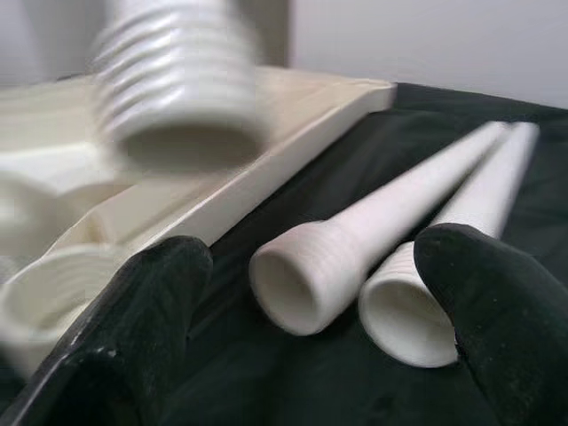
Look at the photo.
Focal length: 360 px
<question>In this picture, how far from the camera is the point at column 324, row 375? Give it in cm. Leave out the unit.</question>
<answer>13.1</answer>
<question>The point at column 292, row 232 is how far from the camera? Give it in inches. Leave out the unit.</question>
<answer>6.0</answer>
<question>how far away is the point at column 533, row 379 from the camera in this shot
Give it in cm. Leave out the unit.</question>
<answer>6.0</answer>
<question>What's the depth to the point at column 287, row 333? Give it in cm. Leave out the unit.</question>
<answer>14.5</answer>
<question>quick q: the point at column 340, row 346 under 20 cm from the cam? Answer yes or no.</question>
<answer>yes</answer>
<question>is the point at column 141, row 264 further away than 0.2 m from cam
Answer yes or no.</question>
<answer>no</answer>
